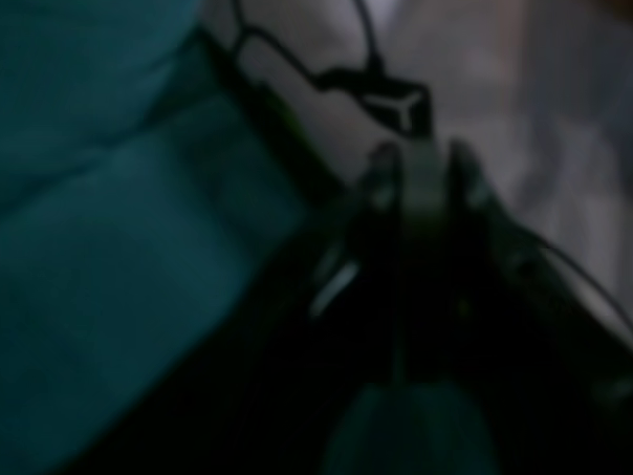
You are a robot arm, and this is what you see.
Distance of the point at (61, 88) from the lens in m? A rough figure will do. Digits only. 0.16
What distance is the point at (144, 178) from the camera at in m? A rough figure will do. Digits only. 0.17
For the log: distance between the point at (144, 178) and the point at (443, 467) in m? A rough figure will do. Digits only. 0.12
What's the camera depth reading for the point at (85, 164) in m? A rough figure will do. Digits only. 0.16
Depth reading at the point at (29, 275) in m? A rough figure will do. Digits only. 0.16
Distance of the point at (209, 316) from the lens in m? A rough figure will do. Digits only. 0.16
